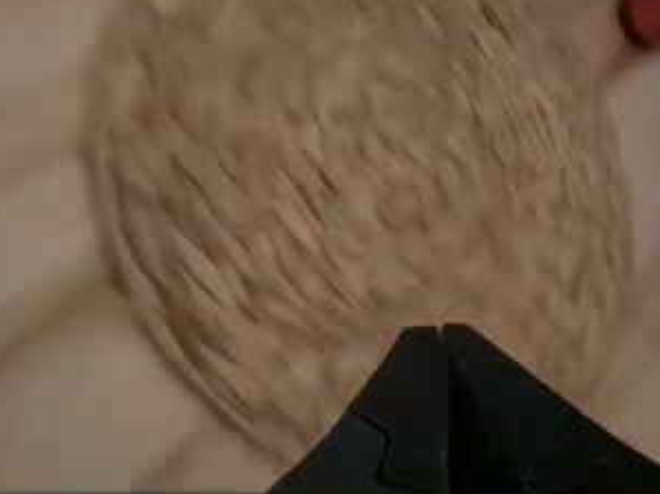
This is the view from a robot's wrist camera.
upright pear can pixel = no upright pear can visible
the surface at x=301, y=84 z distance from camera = 39.4 centimetres
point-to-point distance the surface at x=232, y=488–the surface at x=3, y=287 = 13.4 centimetres
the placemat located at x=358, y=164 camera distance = 39.9 centimetres
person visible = no
